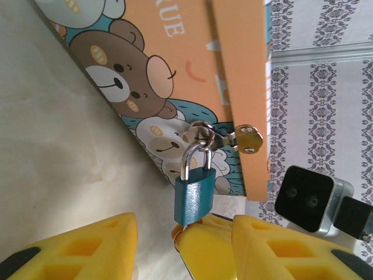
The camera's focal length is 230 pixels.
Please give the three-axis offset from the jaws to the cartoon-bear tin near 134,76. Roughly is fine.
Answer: left: 2 cm, up: 5 cm, forward: 3 cm
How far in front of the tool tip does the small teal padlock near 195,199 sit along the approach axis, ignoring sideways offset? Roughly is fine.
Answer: 2 cm
